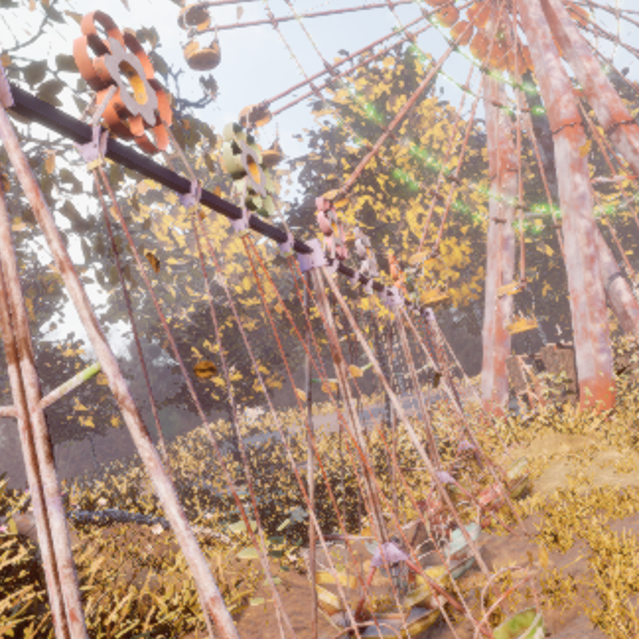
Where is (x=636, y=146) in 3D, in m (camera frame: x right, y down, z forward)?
(18.41, -10.04, 35.05)

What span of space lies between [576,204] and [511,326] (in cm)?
719

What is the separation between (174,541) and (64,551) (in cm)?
1306

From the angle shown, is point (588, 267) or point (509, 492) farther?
point (588, 267)

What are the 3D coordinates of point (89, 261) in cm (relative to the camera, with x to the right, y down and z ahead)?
(-1072, -281, 3080)

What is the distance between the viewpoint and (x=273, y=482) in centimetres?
3470

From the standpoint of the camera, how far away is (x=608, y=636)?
804 centimetres

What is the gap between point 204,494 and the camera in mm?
35646

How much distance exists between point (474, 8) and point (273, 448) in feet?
109

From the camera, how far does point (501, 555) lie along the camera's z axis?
13371 millimetres

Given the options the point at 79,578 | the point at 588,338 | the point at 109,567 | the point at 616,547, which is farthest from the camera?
the point at 588,338

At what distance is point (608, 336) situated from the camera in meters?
29.6

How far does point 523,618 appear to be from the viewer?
6.88m

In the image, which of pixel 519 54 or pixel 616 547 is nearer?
pixel 616 547

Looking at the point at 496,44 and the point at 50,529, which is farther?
the point at 496,44

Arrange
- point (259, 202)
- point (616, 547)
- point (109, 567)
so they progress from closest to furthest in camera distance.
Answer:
1. point (259, 202)
2. point (616, 547)
3. point (109, 567)

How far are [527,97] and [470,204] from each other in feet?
73.9

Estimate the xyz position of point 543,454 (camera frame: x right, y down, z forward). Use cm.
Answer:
(823, 489, 2248)

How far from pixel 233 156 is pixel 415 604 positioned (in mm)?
7259

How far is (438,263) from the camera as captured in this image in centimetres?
4224

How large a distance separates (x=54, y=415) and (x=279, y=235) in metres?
44.1

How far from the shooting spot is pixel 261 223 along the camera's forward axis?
7556mm

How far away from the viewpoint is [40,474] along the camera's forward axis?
134 inches
